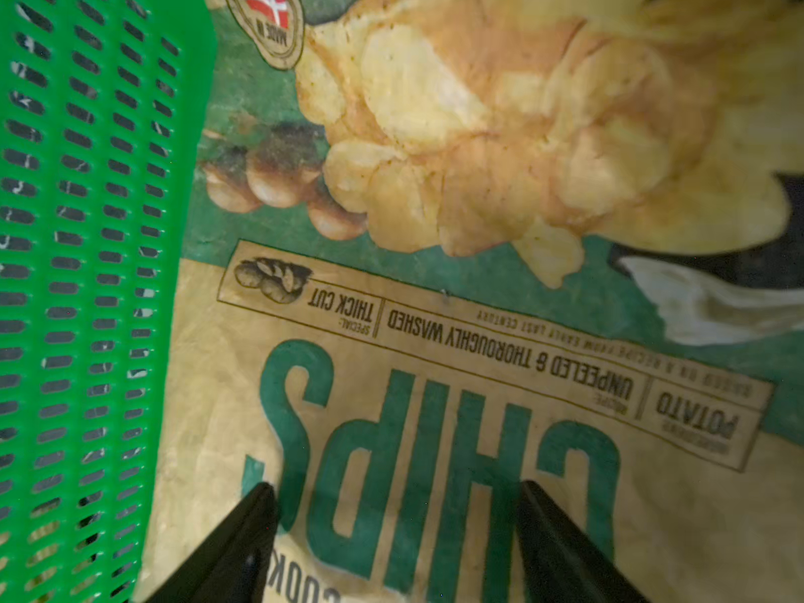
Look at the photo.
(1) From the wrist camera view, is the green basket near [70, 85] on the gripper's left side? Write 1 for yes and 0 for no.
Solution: 1
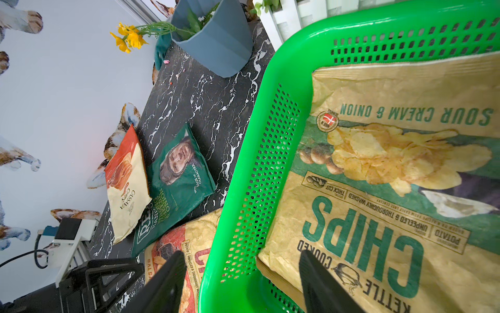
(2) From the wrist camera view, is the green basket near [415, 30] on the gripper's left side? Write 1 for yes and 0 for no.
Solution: 0
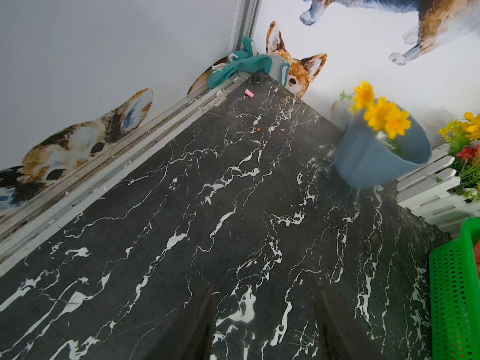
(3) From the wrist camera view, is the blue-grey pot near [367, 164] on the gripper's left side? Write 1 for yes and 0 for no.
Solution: 0
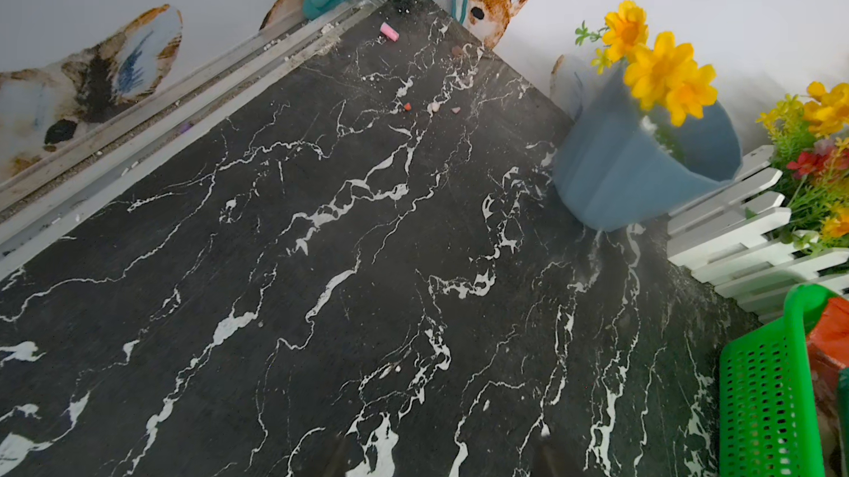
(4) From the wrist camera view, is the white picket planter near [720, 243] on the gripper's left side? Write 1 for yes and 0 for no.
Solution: 0
